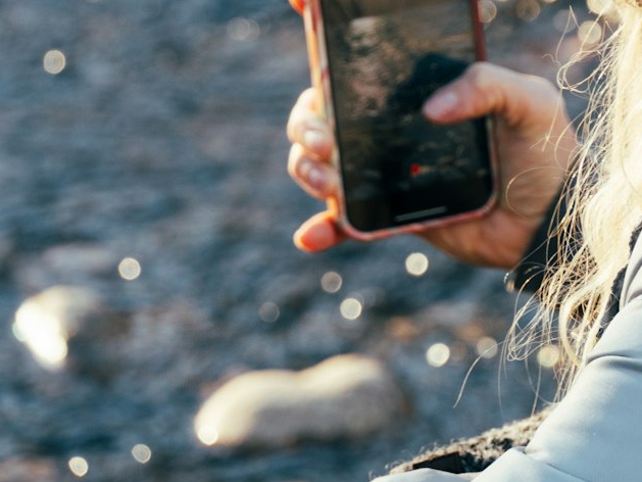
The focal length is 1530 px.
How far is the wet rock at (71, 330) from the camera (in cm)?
373.4
